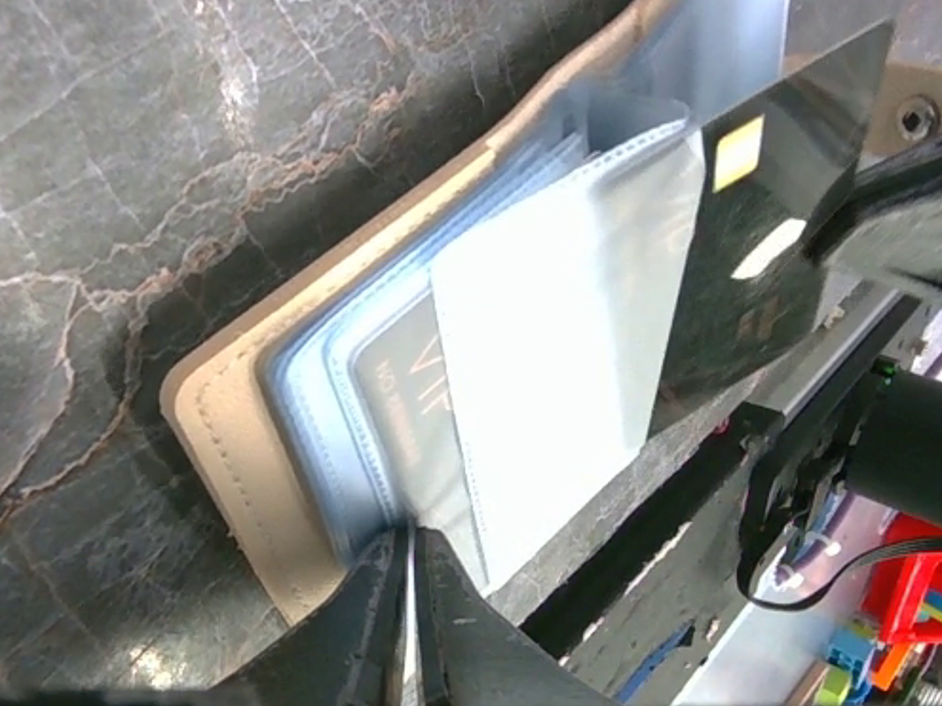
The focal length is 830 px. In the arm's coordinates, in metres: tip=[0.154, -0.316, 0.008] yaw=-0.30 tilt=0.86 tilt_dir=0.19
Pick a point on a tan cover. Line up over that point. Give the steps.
Tan cover: pixel (225, 426)
Going straight down, the gripper lands at: (377, 534)
Error right in the image ≈ -0.034 m
Error up in the image ≈ 0.039 m
Image right, in the arm's axes = (cos(yaw), sin(yaw)) = (cos(-0.30), sin(-0.30)) = (0.955, -0.296)
Image up, in the arm's axes = (-sin(yaw), cos(yaw)) = (0.296, 0.955)
Move = error right * image right + error up * image up = -0.034 * (0.955, -0.296) + 0.039 * (0.296, 0.955) = (-0.021, 0.047) m
New position = tip + move = (0.154, -0.316) + (-0.021, 0.047) = (0.133, -0.269) m
Length of the move = sqrt((-0.021)^2 + 0.047^2) = 0.051 m
Lined up to begin with (within 0.02 m)? 0.051 >= 0.02, so no
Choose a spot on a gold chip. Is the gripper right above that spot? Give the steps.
Gold chip: pixel (735, 156)
Going straight down, the gripper lands at: (377, 534)
Error right in the image ≈ 0.051 m
Error up in the image ≈ 0.065 m
Image right, in the arm's axes = (cos(yaw), sin(yaw)) = (cos(-0.30), sin(-0.30)) = (0.955, -0.296)
Image up, in the arm's axes = (-sin(yaw), cos(yaw)) = (0.296, 0.955)
Move = error right * image right + error up * image up = 0.051 * (0.955, -0.296) + 0.065 * (0.296, 0.955) = (0.068, 0.047) m
New position = tip + move = (0.154, -0.316) + (0.068, 0.047) = (0.222, -0.269) m
Length of the move = sqrt(0.068^2 + 0.047^2) = 0.083 m
Lined up (within 0.02 m)? 0.083 >= 0.02, so no
